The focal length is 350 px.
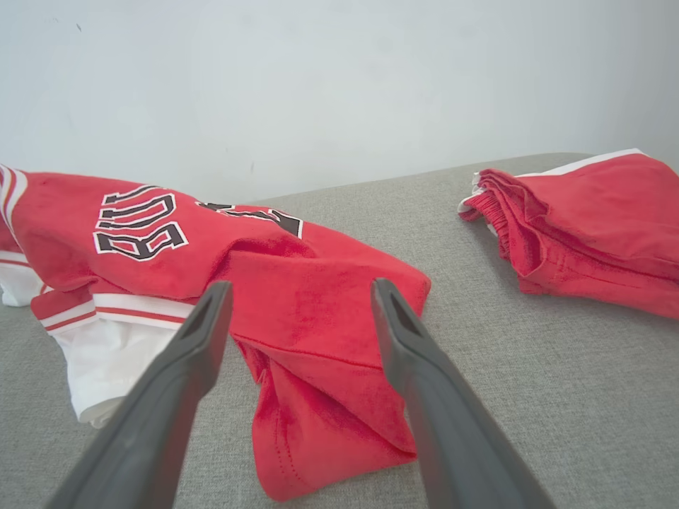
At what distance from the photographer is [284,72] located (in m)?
0.516

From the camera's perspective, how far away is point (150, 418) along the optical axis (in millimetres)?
61

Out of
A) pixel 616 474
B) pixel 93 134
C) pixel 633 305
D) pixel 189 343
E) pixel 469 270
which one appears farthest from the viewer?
pixel 93 134

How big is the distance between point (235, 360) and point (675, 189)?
0.333 metres

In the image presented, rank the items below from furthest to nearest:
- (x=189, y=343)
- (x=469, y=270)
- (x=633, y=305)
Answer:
(x=469, y=270)
(x=633, y=305)
(x=189, y=343)

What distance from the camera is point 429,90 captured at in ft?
1.775

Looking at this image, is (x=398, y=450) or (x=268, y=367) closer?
(x=398, y=450)

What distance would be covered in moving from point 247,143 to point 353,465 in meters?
0.521

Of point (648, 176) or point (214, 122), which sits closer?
point (648, 176)

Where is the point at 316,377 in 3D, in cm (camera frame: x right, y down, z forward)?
(-1.2, 6.1, 16.7)

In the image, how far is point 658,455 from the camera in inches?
5.86

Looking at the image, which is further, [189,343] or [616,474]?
[616,474]

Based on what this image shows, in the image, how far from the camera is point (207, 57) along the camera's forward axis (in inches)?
19.64

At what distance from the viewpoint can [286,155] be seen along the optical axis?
576 mm

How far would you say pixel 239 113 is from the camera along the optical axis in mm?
540

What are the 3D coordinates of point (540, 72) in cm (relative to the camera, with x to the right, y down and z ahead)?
(28.9, -26.3, 53.6)

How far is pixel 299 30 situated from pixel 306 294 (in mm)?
441

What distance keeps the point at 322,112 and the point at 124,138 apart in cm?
32.1

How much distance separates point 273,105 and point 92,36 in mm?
267

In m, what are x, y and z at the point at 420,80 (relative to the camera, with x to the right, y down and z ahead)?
(0.116, -0.254, 0.533)

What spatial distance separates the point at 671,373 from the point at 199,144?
0.601 meters

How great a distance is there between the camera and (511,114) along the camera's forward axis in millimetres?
564

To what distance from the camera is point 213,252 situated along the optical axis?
0.212 meters
